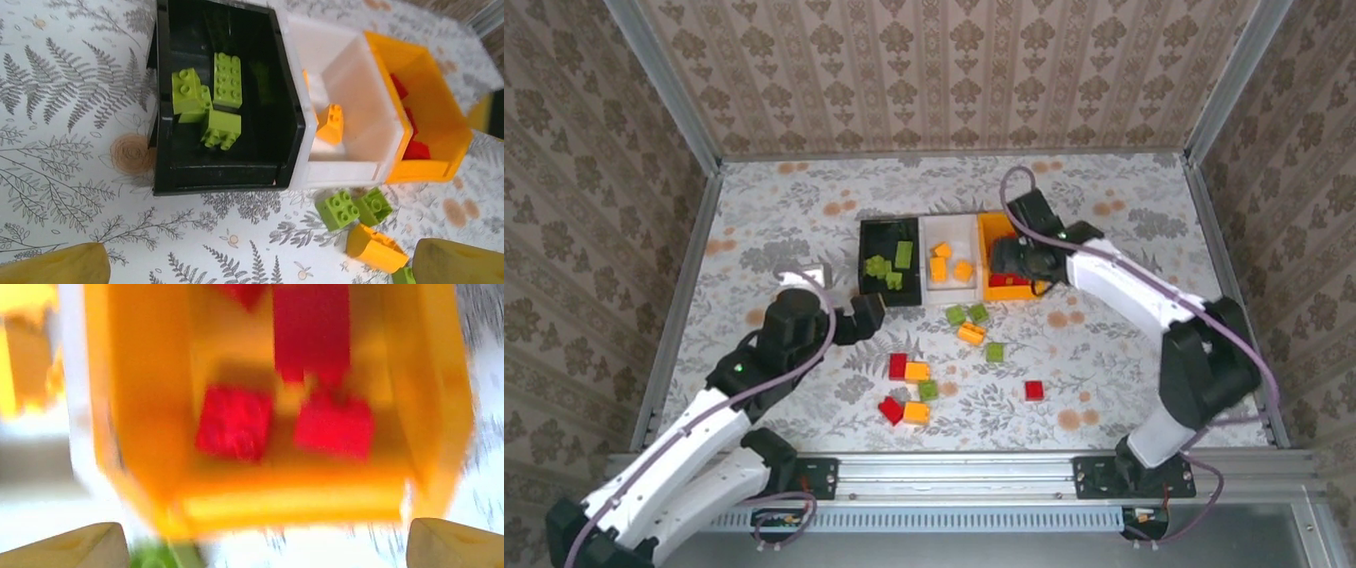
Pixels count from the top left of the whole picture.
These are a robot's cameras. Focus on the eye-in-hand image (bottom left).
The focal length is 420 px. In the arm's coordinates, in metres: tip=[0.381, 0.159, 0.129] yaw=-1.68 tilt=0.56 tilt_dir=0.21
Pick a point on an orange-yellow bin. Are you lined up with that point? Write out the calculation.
Orange-yellow bin: pixel (280, 498)
Spot straight below the gripper: (299, 488)
Gap right in the picture ≈ -0.008 m
Gap up in the picture ≈ -0.004 m
Picture right, in the arm's axes = (cos(yaw), sin(yaw)) = (cos(-1.68), sin(-1.68)) = (-0.109, -0.994)
Picture up, in the arm's axes = (-sin(yaw), cos(yaw)) = (0.994, -0.109)
Move = gap right * picture right + gap up * picture up = -0.008 * (-0.109, -0.994) + (-0.004) * (0.994, -0.109) = (-0.003, 0.008) m
Goal = tip + move = (0.381, 0.159) + (-0.003, 0.008) = (0.378, 0.167) m
Length of the move = sqrt((-0.003)^2 + 0.008^2) = 0.009 m
Lined up (within 0.02 m)? 0.009 < 0.02, so yes
